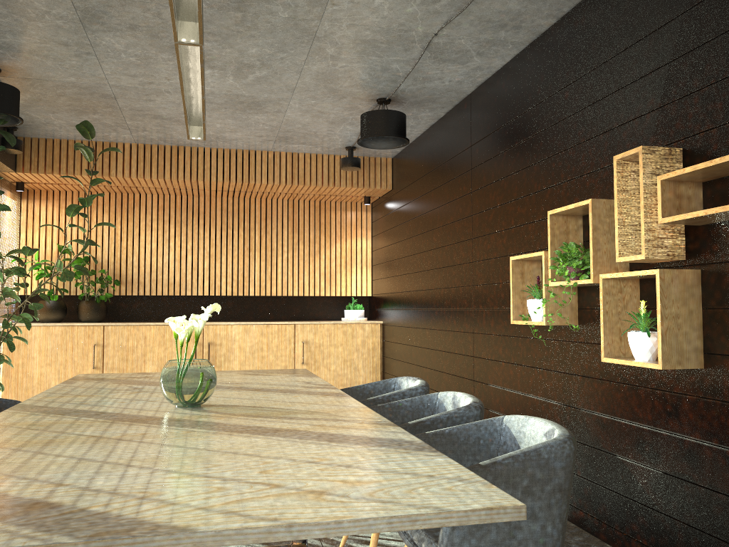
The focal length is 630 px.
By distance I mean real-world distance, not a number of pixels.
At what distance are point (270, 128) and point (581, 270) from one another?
14.6ft

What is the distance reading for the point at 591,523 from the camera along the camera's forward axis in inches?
159

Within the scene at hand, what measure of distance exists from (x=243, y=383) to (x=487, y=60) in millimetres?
3245

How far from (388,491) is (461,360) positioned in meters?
4.46

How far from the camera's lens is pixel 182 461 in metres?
2.11

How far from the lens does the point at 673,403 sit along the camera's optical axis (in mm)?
3331

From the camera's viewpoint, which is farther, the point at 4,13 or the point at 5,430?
the point at 4,13

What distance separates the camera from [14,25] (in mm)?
4580

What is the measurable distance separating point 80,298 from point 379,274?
409cm

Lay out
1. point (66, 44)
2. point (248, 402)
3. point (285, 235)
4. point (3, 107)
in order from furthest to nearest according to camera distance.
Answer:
point (285, 235) > point (3, 107) > point (66, 44) > point (248, 402)

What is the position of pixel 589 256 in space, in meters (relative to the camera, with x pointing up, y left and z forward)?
(0.11, -1.36, 3.81)

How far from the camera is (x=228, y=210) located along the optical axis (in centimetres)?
915

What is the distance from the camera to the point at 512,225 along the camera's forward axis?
513cm

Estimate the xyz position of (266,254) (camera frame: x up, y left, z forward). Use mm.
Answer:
(277, 1436, 9260)

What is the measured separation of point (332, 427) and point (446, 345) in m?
3.94

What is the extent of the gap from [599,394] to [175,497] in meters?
3.01

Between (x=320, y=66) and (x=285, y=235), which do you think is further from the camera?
(x=285, y=235)

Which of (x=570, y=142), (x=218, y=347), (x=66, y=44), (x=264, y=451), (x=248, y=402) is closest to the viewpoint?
(x=264, y=451)

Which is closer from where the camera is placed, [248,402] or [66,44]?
[248,402]

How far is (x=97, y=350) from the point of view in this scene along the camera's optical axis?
807cm

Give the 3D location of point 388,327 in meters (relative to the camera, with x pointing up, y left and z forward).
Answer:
(-0.74, -0.33, 8.68)

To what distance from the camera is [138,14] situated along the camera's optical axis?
14.5ft

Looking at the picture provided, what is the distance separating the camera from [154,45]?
4.92m
